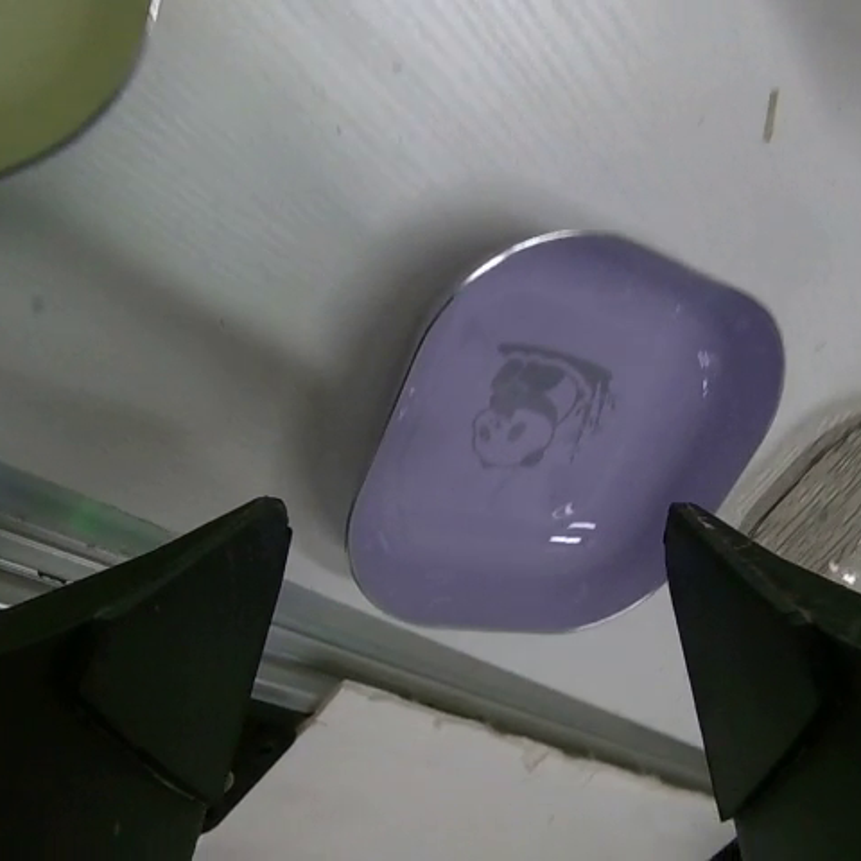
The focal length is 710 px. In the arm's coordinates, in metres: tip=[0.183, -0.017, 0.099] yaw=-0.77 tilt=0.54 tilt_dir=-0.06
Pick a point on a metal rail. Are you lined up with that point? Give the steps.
Metal rail: at (45, 512)
Going straight down, the gripper lands at: (363, 354)
Error right in the image ≈ -0.100 m
Error up in the image ≈ -0.036 m
Image right, in the arm's axes = (cos(yaw), sin(yaw)) = (cos(-0.77), sin(-0.77)) = (0.718, -0.696)
Image up, in the arm's axes = (-sin(yaw), cos(yaw)) = (0.696, 0.718)
Move = error right × image right + error up × image up = -0.100 × (0.718, -0.696) + (-0.036) × (0.696, 0.718) = (-0.097, 0.044) m
New position = tip + move = (0.183, -0.017) + (-0.097, 0.044) = (0.086, 0.027) m
Length of the move = √((-0.097)² + 0.044²) = 0.107 m
Lined up (within 0.02 m)? 0.107 ≥ 0.02, so no
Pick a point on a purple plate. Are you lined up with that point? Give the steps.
Purple plate: at (565, 431)
Going straight down, the gripper lands at: (363, 354)
Error right in the image ≈ 0.072 m
Error up in the image ≈ -0.044 m
Image right, in the arm's axes = (cos(yaw), sin(yaw)) = (cos(-0.77), sin(-0.77)) = (0.718, -0.696)
Image up, in the arm's axes = (-sin(yaw), cos(yaw)) = (0.696, 0.718)
Move = error right × image right + error up × image up = 0.072 × (0.718, -0.696) + (-0.044) × (0.696, 0.718) = (0.021, -0.082) m
New position = tip + move = (0.183, -0.017) + (0.021, -0.082) = (0.204, -0.099) m
Length of the move = √(0.021² + (-0.082)²) = 0.085 m
Lined up (within 0.02 m)? 0.085 ≥ 0.02, so no
